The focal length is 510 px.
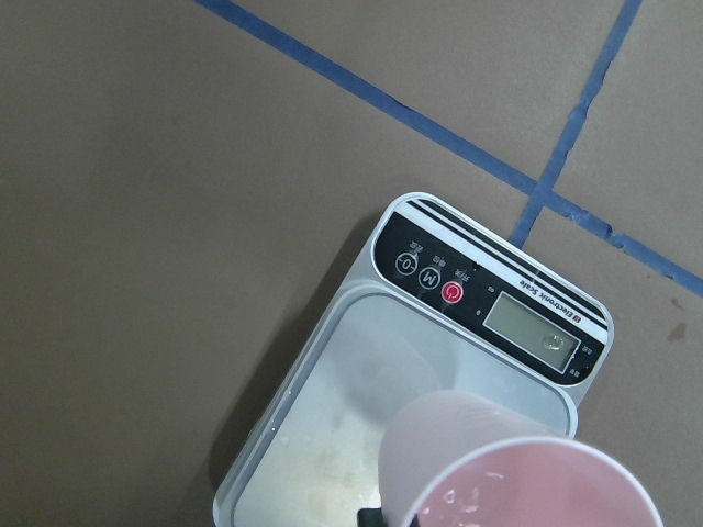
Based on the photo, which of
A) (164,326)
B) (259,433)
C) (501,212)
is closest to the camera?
(259,433)

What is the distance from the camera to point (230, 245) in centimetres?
27.6

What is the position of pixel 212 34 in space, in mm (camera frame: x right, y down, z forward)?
(-75, -124, 273)

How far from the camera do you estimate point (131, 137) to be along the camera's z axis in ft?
0.880

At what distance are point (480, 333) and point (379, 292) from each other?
64 millimetres

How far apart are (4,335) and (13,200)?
7.0 centimetres

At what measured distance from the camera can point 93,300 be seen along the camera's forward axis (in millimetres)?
267

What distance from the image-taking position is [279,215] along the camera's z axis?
0.279m

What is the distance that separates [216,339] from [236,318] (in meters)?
0.015

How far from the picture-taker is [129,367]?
270 millimetres

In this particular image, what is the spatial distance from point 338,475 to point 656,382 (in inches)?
7.97

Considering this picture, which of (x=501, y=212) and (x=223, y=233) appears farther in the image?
(x=501, y=212)

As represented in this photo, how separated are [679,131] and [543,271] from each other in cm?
13.0

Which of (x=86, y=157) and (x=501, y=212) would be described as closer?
(x=86, y=157)

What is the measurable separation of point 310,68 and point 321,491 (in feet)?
0.727

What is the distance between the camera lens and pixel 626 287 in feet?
1.006

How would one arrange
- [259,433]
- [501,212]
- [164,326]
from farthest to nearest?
[501,212] → [164,326] → [259,433]

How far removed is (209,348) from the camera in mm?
275

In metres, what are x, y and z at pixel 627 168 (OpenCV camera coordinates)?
(0.165, -0.059, 0.305)

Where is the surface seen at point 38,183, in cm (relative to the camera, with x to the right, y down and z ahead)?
(-16.1, -4.3, 26.2)

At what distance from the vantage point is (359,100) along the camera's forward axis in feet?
0.931

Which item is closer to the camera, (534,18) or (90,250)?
(90,250)

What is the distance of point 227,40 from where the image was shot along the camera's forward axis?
0.899 ft
